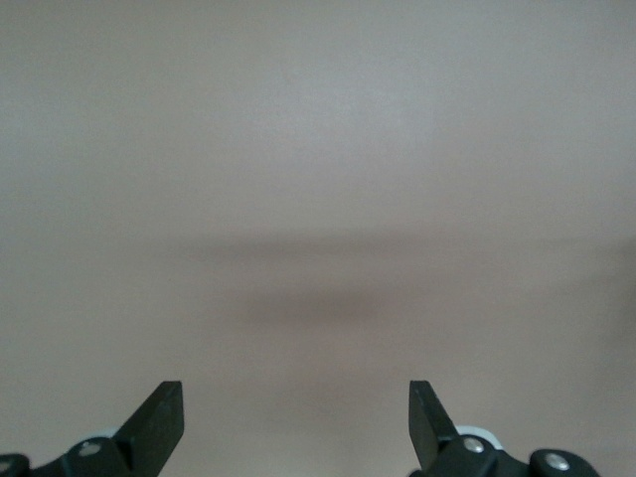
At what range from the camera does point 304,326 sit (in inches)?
21.95

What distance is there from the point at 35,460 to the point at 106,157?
0.49 metres

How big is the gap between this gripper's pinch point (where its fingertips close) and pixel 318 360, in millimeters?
418

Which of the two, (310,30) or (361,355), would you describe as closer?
(310,30)

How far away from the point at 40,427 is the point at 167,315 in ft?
0.92

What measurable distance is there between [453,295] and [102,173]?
0.51 meters

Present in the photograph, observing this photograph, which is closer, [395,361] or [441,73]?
[441,73]

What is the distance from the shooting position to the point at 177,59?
49.1cm

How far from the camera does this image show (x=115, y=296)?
0.55 meters

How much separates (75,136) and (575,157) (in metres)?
0.67

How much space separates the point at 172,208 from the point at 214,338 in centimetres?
19.6

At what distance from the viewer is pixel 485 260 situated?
538 mm

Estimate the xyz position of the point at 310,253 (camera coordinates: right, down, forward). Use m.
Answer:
(-0.015, 0.015, 0.537)

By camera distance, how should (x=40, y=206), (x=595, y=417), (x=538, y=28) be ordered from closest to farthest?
(x=538, y=28) → (x=40, y=206) → (x=595, y=417)

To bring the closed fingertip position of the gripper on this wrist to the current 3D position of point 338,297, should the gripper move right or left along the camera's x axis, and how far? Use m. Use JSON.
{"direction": "right", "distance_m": 0.035}

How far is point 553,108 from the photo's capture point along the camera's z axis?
49.9cm

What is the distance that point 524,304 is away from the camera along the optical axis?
1.803 feet

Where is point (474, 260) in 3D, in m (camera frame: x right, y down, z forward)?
(0.215, 0.025, 0.538)

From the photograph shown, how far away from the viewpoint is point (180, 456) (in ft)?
1.97

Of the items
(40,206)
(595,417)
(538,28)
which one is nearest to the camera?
(538,28)

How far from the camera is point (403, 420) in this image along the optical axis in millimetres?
585

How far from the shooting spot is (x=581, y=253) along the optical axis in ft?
1.76

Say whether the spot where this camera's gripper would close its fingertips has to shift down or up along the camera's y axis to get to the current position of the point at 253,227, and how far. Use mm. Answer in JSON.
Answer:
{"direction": "up", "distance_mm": 84}

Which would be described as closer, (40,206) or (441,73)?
(441,73)

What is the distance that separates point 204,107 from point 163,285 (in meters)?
0.25

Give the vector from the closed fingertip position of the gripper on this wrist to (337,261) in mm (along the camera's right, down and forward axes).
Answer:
(33, -36, 375)

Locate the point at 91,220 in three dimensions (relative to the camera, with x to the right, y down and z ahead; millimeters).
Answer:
(-318, -32, 531)
